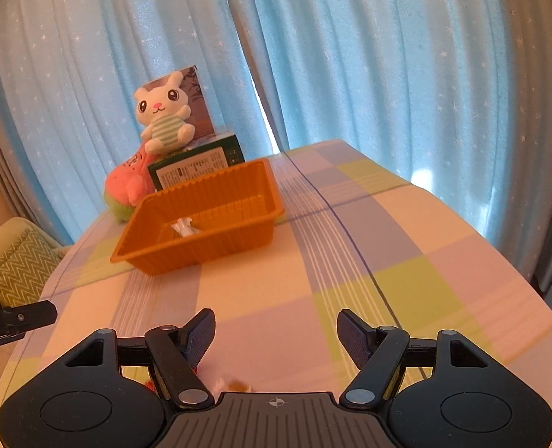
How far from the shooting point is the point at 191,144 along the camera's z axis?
0.62 metres

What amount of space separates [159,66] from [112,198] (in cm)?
48.9

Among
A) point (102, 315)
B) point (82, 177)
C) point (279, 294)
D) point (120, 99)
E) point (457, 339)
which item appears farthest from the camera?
point (82, 177)

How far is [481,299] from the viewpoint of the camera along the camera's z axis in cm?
23.5

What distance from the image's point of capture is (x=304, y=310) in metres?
0.30

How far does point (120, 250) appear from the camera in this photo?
1.318 feet

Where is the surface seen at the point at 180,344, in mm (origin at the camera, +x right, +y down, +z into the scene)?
(-33, 41, 88)

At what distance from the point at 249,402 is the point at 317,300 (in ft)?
0.87

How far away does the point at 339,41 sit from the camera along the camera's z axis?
27.71 inches

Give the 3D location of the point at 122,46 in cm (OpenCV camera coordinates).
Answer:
(-54.1, -64.8, 76.3)

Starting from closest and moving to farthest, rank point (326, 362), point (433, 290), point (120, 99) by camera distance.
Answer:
point (326, 362), point (433, 290), point (120, 99)

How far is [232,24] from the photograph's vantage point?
26.14 inches

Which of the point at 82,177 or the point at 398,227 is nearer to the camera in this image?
the point at 398,227

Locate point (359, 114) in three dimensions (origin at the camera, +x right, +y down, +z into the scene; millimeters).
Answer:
(259, -346, 822)

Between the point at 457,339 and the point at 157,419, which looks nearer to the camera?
the point at 157,419

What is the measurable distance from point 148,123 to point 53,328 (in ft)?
1.54

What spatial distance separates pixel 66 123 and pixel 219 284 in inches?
43.84

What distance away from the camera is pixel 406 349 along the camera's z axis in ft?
0.25

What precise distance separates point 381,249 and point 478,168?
725 mm

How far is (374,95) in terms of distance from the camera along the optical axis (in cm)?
77.2

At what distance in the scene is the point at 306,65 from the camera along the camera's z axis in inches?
30.41

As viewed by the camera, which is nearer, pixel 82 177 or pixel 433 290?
pixel 433 290

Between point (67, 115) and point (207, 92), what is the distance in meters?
0.67
